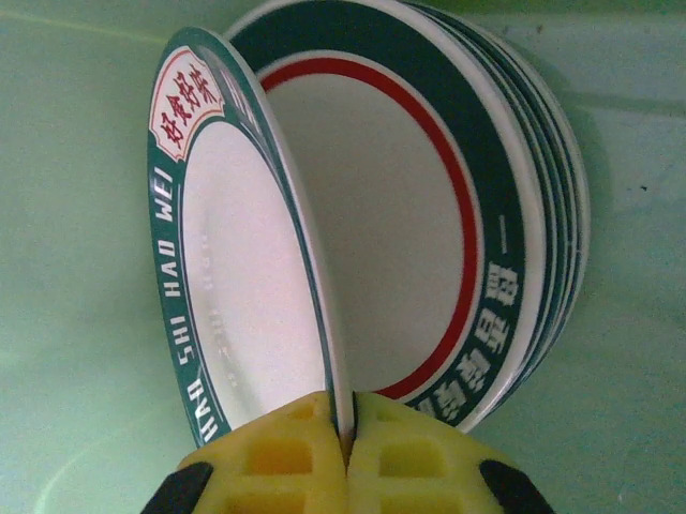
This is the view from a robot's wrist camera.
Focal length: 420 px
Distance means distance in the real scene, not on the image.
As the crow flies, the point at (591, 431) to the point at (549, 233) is 10.2 cm.
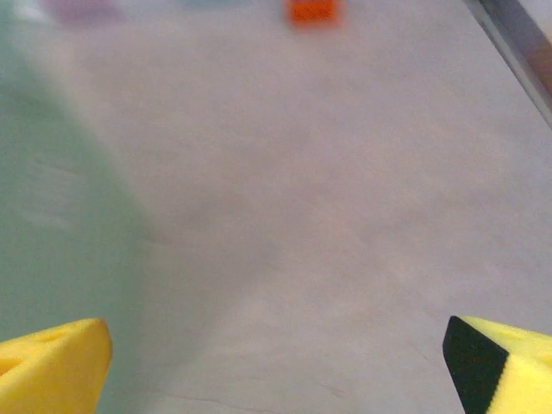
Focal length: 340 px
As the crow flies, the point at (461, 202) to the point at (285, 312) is 18.1 cm.
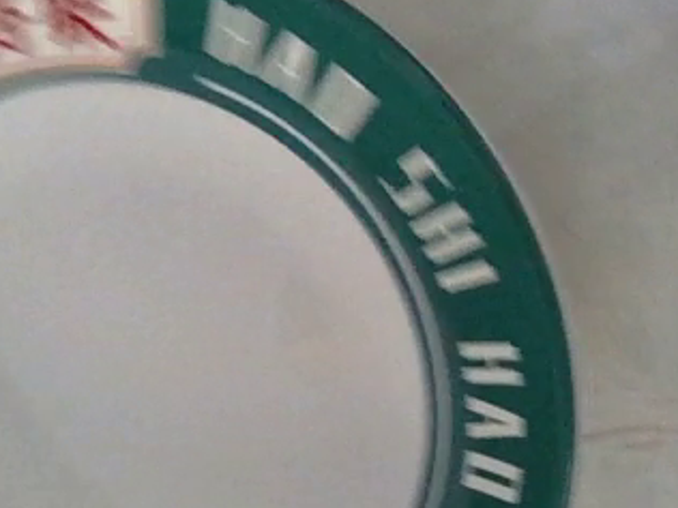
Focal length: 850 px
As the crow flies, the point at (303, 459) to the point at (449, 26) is 8.8 cm.
